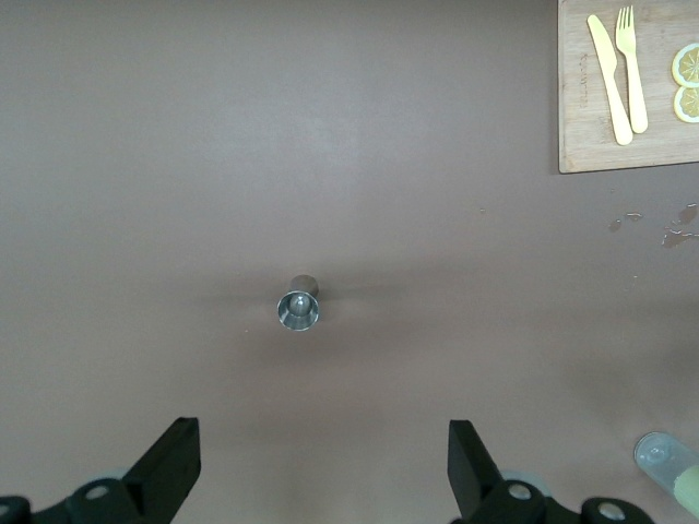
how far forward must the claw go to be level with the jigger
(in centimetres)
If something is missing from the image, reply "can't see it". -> 34 centimeters
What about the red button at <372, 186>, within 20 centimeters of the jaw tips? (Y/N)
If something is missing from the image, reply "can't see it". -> can't see it
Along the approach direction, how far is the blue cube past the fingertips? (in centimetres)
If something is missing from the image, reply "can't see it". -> can't see it
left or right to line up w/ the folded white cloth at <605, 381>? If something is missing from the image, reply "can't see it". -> can't see it
